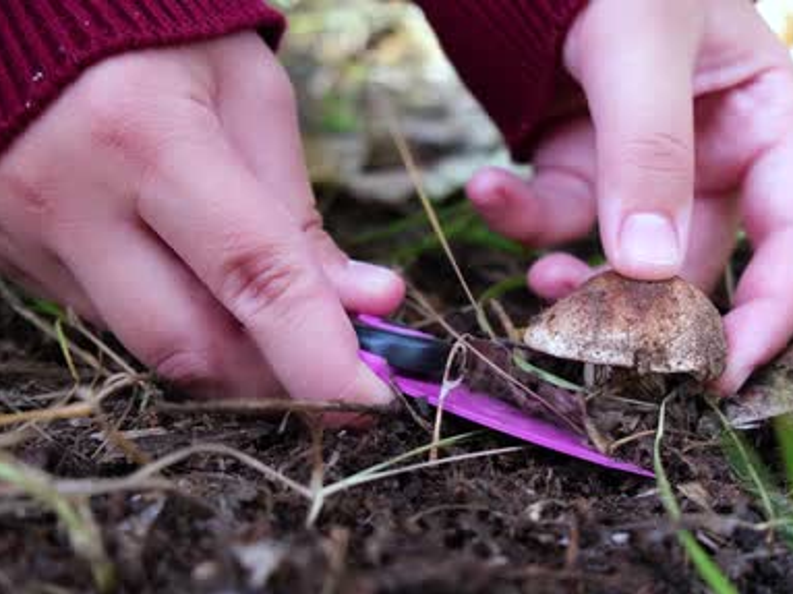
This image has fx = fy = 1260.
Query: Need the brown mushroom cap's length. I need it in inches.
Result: About 1.7 inches.
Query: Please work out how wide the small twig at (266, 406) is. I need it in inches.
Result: About 0.1 inches.
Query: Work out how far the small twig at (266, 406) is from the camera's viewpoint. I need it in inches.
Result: About 9.9 inches.
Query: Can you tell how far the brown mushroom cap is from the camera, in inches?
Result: About 10.9 inches.
